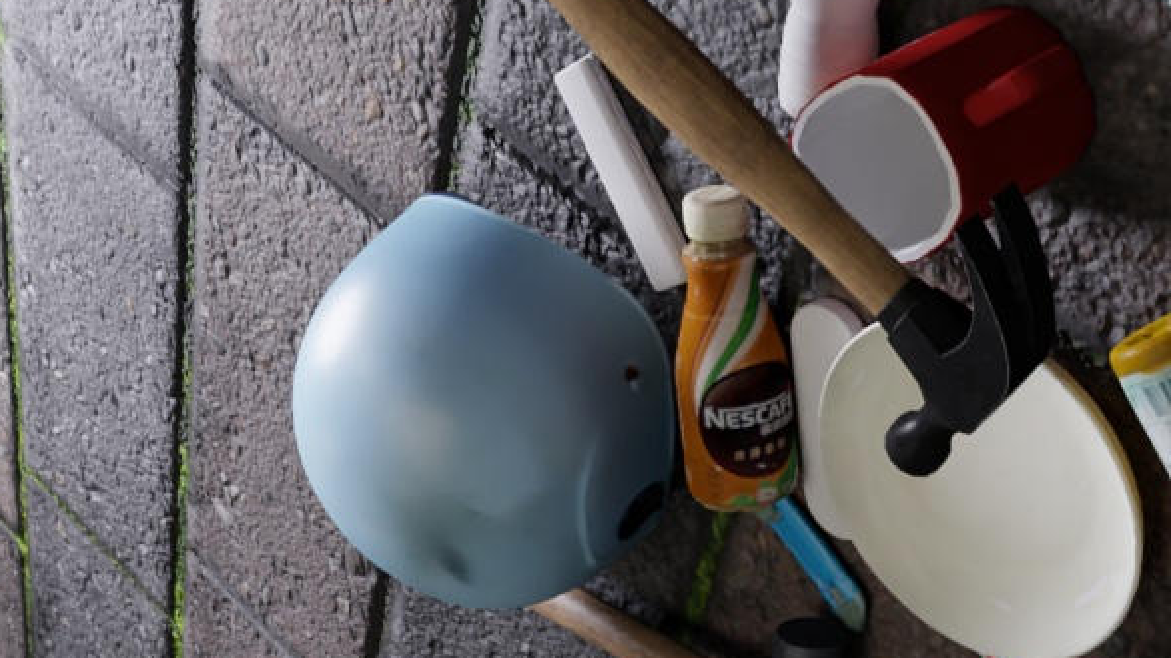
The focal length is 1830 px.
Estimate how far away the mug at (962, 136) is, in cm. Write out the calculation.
Edges: (833, 197), (1075, 53)
Physical size ≈ 11.5 cm
Apparent size = √((1075 - 833)² + (197 - 53)²) = 282 px
Distance = focal length · physical size / apparent size = 1830 · 11.5 / 282 = 74.6 cm
